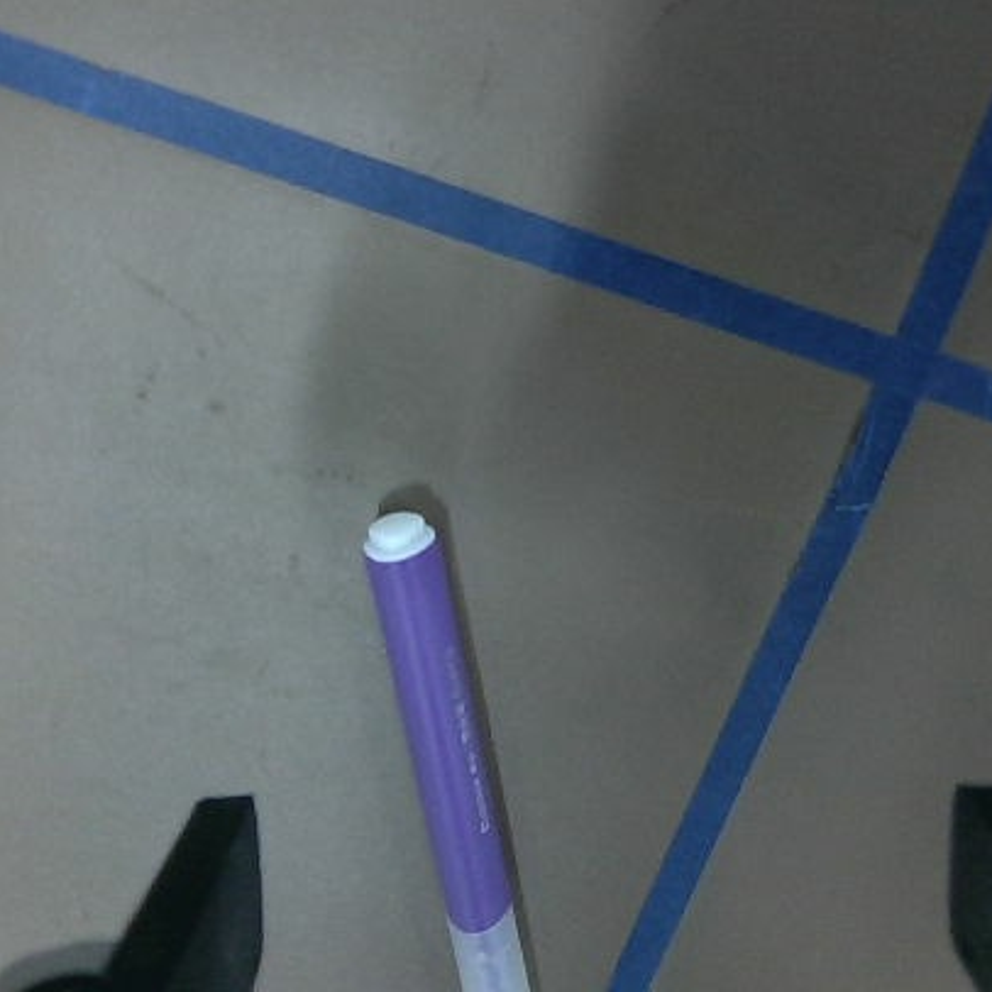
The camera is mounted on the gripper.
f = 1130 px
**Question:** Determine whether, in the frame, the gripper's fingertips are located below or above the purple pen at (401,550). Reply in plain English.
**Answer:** In the frame, the gripper's fingertips are below the purple pen at (401,550).

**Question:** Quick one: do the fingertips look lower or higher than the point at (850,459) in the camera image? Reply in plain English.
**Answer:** The fingertips are lower in the camera image.

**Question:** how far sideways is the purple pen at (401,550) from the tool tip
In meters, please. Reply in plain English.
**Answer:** Centering the tool tip on the purple pen at (401,550) calls for a sideways translation of 0.035 m left.

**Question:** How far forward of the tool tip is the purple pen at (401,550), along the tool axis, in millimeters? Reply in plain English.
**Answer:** To be level with the purple pen at (401,550), the gripper must still advance 73 mm.

